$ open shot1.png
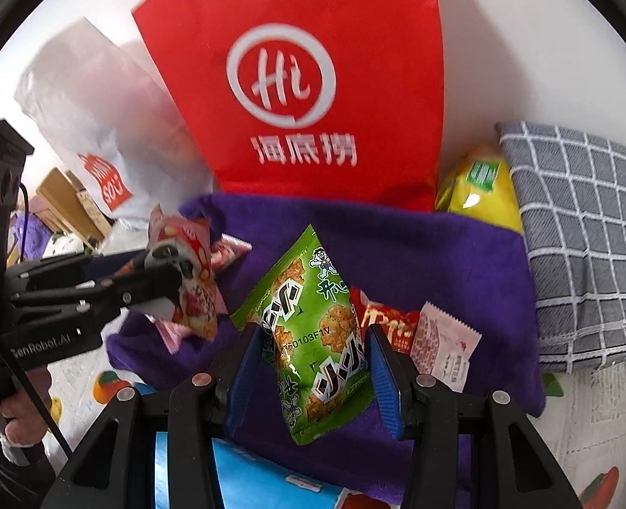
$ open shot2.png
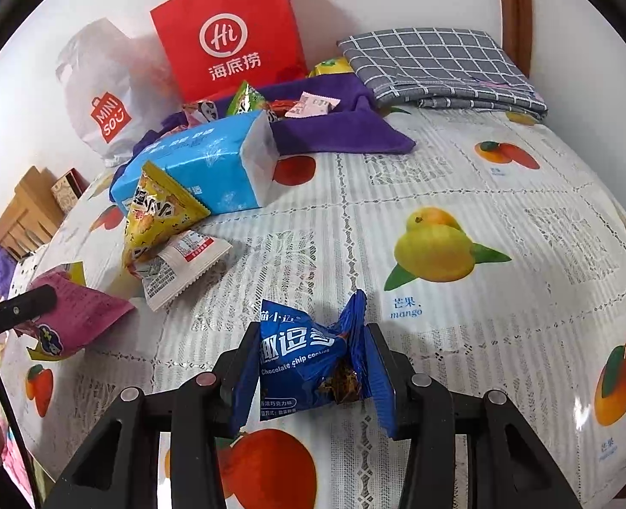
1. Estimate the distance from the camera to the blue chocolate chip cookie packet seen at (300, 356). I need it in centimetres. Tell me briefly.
I'd say 10.0 cm.
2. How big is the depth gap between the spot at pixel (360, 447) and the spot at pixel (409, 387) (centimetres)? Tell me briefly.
2.2 cm, approximately.
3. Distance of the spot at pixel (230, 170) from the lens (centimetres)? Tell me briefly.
18.4 cm from the camera.
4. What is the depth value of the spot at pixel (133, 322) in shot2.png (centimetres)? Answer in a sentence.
The spot at pixel (133, 322) in shot2.png sits about 15.6 cm away.
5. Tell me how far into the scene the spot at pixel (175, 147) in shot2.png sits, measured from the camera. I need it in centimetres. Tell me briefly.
20.1 cm.
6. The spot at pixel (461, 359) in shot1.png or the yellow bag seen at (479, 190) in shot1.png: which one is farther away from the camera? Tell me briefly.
Looks like the yellow bag seen at (479, 190) in shot1.png.
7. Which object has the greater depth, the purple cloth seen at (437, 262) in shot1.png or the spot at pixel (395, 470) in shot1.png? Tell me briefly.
It's the purple cloth seen at (437, 262) in shot1.png.
